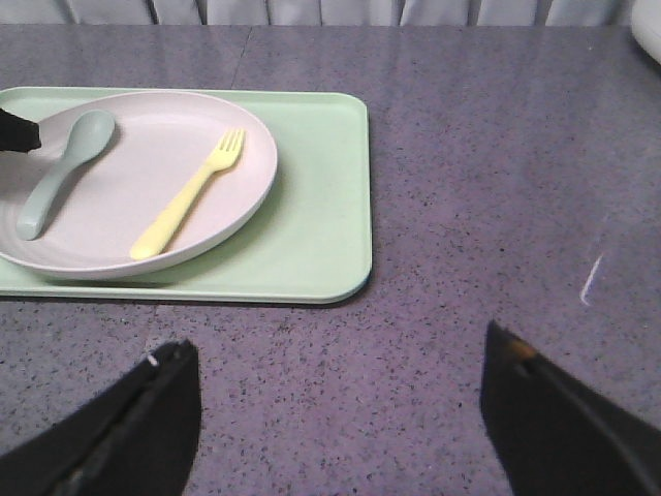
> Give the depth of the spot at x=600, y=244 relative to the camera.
36.9 centimeters
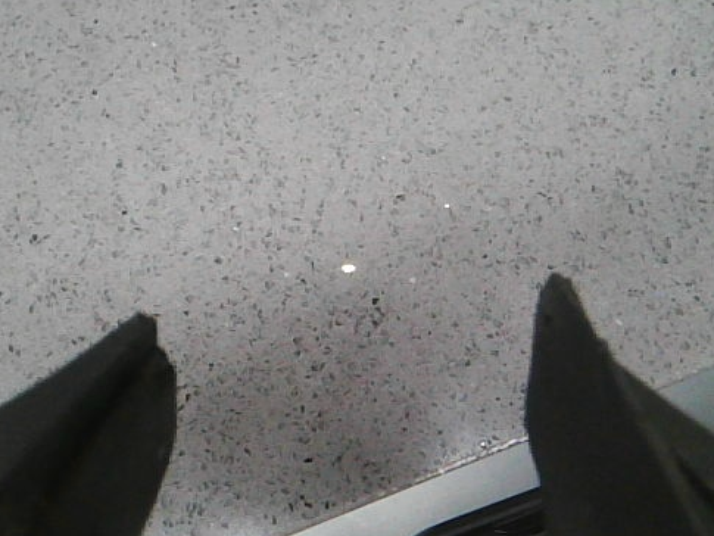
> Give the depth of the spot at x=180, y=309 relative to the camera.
26.3 centimeters
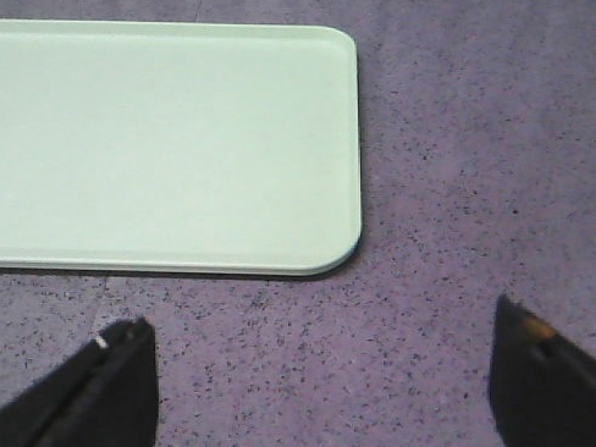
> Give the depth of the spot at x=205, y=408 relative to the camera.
28.1 centimeters
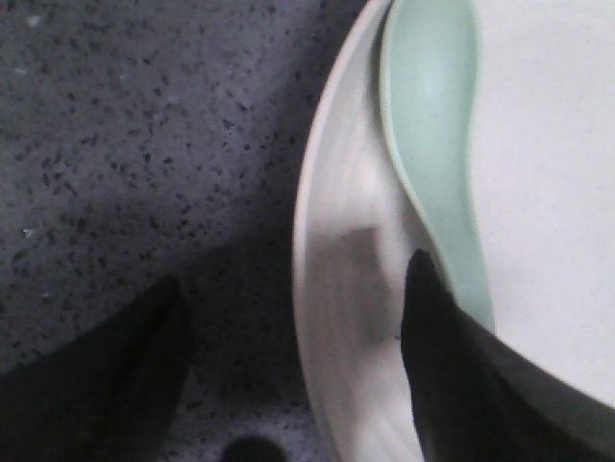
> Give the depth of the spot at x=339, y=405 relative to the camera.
13.5 centimeters
